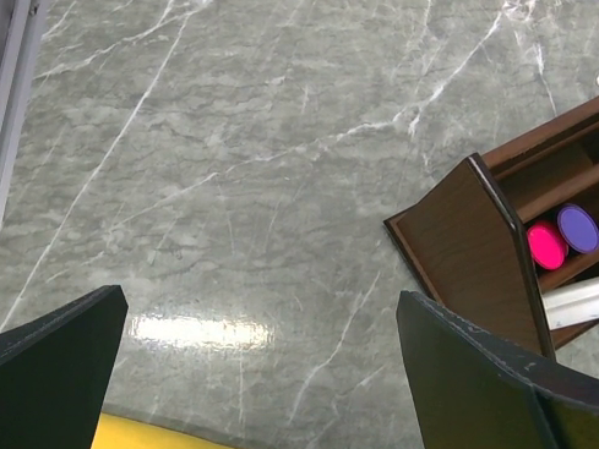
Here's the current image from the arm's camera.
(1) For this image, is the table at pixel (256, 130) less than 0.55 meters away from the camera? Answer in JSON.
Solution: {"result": true}
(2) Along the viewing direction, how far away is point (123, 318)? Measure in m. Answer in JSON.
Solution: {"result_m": 0.146}
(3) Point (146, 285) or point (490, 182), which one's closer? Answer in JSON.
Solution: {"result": "point (490, 182)"}
